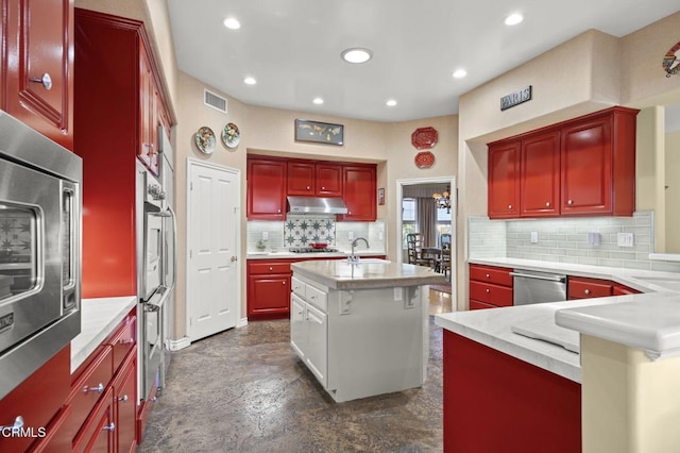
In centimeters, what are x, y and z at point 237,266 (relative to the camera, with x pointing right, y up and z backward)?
(-128, -50, -441)

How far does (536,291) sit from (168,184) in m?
3.60

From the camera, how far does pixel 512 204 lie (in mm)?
4117

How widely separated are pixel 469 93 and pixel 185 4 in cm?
313

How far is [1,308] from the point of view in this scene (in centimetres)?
56

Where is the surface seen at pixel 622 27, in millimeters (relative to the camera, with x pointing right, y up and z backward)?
(2290, 1617, -2875)

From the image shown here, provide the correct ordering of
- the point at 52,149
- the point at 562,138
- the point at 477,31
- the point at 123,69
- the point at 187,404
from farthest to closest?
the point at 562,138 → the point at 477,31 → the point at 187,404 → the point at 123,69 → the point at 52,149

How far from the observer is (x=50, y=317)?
2.35 feet

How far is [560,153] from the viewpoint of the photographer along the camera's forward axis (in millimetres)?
3586

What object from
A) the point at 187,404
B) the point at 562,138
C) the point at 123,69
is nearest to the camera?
the point at 123,69

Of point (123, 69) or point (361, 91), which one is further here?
point (361, 91)

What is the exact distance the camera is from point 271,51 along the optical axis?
3.32 m

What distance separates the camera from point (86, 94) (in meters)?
1.83

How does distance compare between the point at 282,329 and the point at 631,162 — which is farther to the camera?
the point at 282,329

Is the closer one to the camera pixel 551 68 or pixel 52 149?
pixel 52 149

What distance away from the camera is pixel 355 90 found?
425cm

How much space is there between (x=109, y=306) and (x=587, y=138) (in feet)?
13.0

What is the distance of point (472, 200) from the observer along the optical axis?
172 inches

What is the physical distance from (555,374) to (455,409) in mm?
466

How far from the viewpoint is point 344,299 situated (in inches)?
96.1

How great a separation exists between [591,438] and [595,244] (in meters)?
3.45

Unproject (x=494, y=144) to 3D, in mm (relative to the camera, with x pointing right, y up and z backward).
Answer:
(1894, 1009, -4340)

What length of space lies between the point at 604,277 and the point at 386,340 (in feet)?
6.14
